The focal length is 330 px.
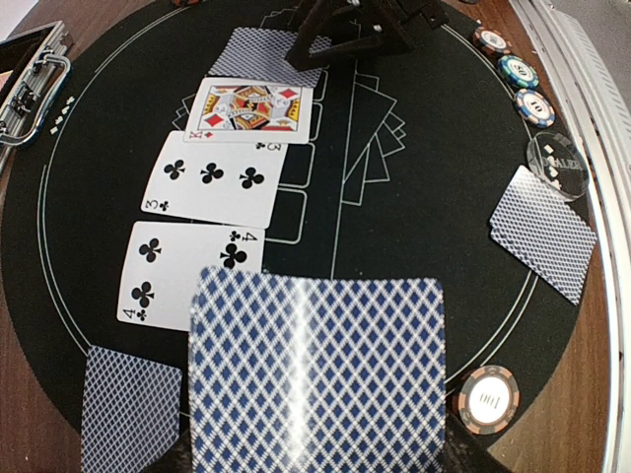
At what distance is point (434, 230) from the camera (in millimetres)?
192

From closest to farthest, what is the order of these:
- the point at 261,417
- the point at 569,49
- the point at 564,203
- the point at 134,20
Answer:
the point at 261,417, the point at 564,203, the point at 134,20, the point at 569,49

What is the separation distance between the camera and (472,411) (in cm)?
15.1

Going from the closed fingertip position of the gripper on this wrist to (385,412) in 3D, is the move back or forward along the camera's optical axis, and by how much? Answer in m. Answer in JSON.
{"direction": "back", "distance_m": 0.025}

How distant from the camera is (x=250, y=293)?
7.1cm

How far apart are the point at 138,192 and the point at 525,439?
29.1 centimetres

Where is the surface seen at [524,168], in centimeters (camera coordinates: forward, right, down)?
(20.8, 14.6, -5.6)

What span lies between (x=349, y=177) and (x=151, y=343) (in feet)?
0.498

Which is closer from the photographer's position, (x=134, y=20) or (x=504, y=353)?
(x=504, y=353)

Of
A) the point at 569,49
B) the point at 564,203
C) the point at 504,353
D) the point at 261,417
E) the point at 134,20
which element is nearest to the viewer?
the point at 261,417

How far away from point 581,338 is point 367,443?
0.203m

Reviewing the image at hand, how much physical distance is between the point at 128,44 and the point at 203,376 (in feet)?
1.053

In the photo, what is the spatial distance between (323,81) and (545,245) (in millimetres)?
196

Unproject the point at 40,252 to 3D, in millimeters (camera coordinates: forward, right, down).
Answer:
(174, -198, 4)

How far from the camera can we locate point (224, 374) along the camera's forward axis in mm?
64

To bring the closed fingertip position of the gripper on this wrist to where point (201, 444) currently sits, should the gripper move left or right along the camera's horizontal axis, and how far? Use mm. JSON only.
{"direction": "left", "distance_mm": 27}

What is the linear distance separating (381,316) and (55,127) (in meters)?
0.298

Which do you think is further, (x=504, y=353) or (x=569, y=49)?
(x=569, y=49)

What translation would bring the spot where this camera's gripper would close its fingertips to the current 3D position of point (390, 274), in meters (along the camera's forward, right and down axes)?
(0.089, 0.036, -0.037)

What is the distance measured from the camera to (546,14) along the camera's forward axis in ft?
0.983

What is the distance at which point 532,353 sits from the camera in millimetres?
170

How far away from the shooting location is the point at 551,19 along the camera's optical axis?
29.7 centimetres

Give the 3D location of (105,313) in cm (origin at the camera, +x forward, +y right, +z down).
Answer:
(16.6, -13.1, 4.0)

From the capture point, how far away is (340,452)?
0.064m

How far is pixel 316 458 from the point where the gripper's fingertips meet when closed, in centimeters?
3.1

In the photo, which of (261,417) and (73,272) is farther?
(73,272)

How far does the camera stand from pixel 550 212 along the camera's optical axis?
0.649 feet
